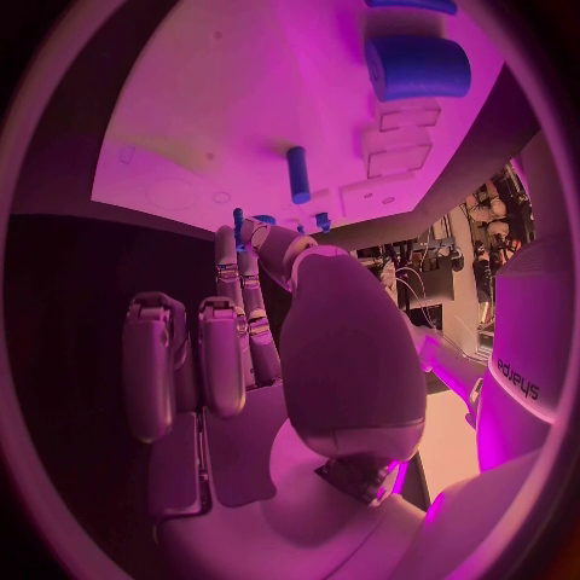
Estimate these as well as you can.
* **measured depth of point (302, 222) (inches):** 12.0
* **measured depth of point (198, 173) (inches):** 5.3
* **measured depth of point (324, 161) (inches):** 6.0
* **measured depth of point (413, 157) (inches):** 4.5
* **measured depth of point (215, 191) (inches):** 6.8
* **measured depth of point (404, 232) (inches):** 19.2
